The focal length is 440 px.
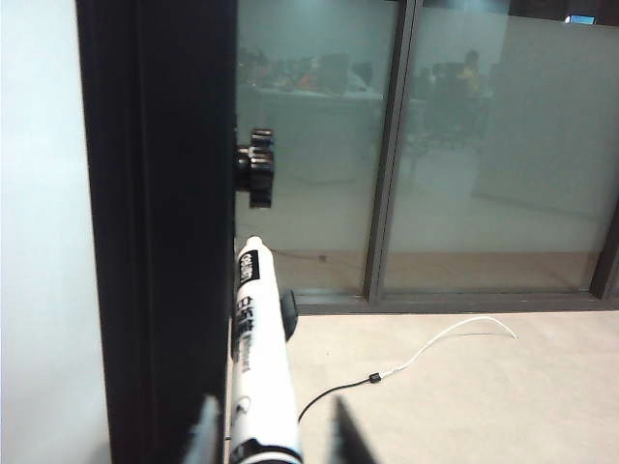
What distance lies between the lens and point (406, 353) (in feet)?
5.186

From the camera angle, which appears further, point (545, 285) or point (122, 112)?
point (545, 285)

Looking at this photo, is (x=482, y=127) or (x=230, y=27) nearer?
(x=230, y=27)

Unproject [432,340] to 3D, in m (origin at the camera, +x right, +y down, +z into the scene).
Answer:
(0.447, 0.419, 1.675)

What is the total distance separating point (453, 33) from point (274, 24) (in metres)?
0.568

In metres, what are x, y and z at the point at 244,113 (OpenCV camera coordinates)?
(-0.227, -0.375, 1.408)

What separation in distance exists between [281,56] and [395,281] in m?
0.927

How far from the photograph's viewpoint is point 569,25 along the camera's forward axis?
4.770 feet

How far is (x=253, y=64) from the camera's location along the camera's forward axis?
4.450 feet

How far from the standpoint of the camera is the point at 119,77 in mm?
103

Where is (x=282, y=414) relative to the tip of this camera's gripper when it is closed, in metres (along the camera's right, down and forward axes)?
(0.002, 0.003, 0.000)

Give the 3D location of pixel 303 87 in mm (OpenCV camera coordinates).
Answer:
(-38, -458, 1407)

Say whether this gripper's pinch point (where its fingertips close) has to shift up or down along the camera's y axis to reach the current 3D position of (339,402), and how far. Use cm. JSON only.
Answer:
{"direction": "down", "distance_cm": 48.8}

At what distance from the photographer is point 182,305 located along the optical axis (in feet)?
0.393

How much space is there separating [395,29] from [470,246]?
852mm

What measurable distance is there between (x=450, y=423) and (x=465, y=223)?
28.65 inches

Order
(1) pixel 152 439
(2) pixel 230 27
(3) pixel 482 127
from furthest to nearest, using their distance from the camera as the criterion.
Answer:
(3) pixel 482 127
(1) pixel 152 439
(2) pixel 230 27

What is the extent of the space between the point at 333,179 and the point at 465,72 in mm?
558

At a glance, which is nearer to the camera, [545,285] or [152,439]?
[152,439]

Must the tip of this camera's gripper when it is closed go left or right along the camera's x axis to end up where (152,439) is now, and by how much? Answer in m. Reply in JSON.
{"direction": "left", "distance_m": 0.041}

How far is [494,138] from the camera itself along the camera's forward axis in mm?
1566

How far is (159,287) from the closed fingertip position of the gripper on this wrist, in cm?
4.5

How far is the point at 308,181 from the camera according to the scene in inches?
60.17

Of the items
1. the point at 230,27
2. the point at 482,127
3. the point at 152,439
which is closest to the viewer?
the point at 230,27

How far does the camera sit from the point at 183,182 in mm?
108

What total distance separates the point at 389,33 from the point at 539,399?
126.3cm

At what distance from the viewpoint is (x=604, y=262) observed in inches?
72.42
